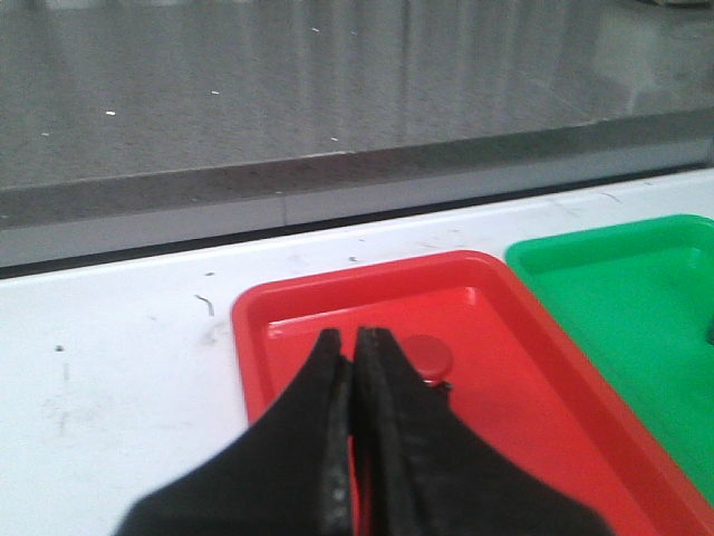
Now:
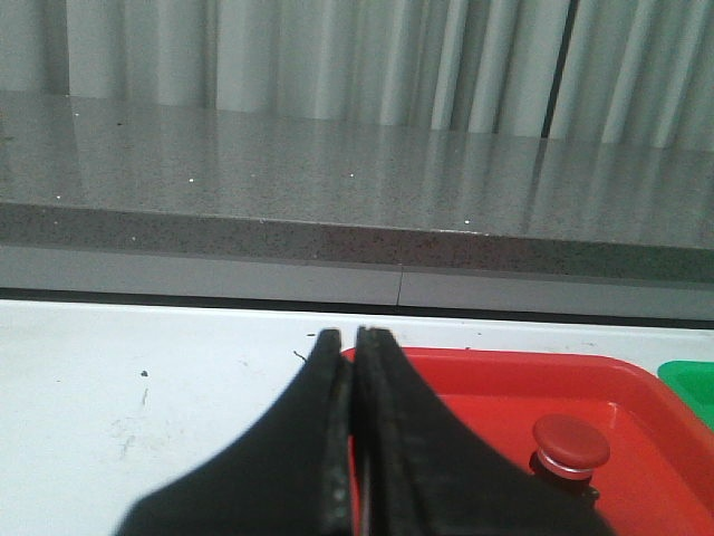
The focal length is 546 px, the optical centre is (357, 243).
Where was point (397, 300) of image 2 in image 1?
[283, 222]
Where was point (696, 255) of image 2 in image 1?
[535, 136]
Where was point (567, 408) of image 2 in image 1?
[433, 298]
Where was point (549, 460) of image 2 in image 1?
hidden
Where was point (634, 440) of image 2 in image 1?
[484, 316]
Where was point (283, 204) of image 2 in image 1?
[152, 150]
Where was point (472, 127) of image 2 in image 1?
out of view
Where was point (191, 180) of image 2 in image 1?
[45, 134]
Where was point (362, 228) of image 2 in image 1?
[235, 167]
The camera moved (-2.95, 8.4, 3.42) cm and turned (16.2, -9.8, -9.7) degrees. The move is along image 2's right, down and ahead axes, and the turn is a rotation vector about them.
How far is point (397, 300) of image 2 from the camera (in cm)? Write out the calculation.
In image 1: (283, 222)
Lens distortion: small
With the camera's turn undone = (283, 222) rotated by (-16.2, 9.8, 9.7) degrees = (368, 374)
Disparity in y = 374 - 300 = 74 px
Pixels from centre = 374 - 243 = 131 px
Depth = (focal length * move down - pixels from centre * move ahead) / disparity = (546 * 8.4 - 131 * 3.42) / 74 = (4586.4 - 448.02) / 74 = 4138.38 / 74 = 55.9 cm
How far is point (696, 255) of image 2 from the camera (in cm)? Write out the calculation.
In image 1: (535, 136)
Lens distortion: small
With the camera's turn undone = (535, 136) rotated by (-16.2, 9.8, 9.7) degrees = (647, 331)
Disparity in y = 331 - 255 = 76 px
Pixels from centre = 331 - 243 = 88 px
Depth = (focal length * move down - pixels from centre * move ahead) / disparity = (546 * 8.4 - 88 * 3.42) / 76 = (4586.4 - 300.96) / 76 = 4285.44 / 76 = 56.4 cm
